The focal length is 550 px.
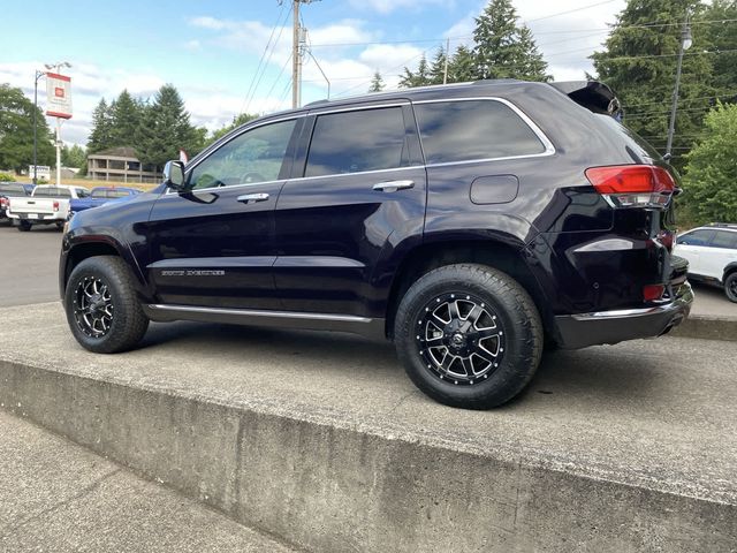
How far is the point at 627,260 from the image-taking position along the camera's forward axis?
2.60 metres

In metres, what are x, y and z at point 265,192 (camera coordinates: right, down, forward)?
(-0.66, -0.54, 3.52)

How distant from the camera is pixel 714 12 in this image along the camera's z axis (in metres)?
48.5

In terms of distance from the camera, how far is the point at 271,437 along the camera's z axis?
282 centimetres

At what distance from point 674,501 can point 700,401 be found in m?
1.32

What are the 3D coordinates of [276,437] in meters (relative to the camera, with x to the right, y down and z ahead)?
(-0.47, 0.82, 2.80)

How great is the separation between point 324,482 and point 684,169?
3820cm

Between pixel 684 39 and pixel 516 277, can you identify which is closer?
pixel 516 277

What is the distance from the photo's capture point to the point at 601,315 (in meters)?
2.64

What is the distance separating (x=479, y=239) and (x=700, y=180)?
30.7 metres

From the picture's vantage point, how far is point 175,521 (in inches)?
114

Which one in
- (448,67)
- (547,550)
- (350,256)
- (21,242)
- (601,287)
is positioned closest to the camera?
(547,550)

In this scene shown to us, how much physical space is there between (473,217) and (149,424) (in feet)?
7.34

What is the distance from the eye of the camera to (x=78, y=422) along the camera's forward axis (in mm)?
3578

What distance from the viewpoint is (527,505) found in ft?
7.29

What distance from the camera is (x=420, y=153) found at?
3133 millimetres

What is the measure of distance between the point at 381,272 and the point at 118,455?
6.63 feet

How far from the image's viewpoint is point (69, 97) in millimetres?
33438

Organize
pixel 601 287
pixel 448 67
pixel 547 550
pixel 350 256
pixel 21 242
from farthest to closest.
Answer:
pixel 448 67 → pixel 21 242 → pixel 350 256 → pixel 601 287 → pixel 547 550

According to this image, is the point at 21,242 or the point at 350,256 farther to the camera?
the point at 21,242

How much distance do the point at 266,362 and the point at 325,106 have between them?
5.94 ft

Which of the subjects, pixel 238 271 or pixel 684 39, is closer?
pixel 238 271

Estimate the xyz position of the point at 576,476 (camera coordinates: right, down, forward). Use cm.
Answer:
(81, 78, 214)
